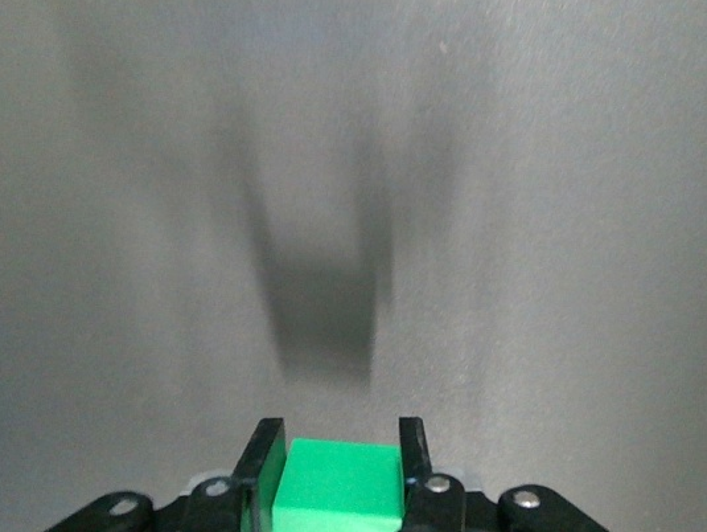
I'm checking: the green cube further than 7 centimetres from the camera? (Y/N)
Y
